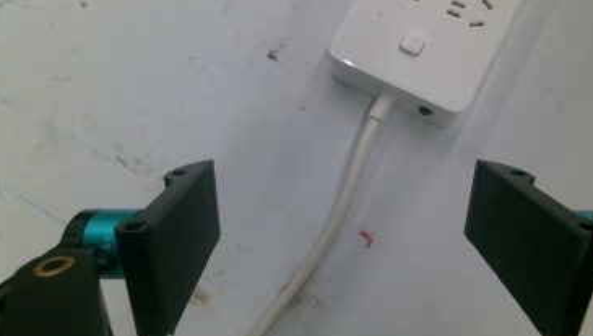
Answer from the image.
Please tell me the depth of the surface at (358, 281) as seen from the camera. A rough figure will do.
Maybe 208 millimetres.

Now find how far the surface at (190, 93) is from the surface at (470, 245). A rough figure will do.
205 millimetres

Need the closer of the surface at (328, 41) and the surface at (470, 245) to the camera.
Pretty sure it's the surface at (470, 245).

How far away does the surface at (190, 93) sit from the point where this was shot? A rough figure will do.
It's 247 millimetres away.

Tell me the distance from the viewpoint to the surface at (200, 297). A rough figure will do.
Somewhere near 222 millimetres.

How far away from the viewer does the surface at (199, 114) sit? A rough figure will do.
244 millimetres from the camera.

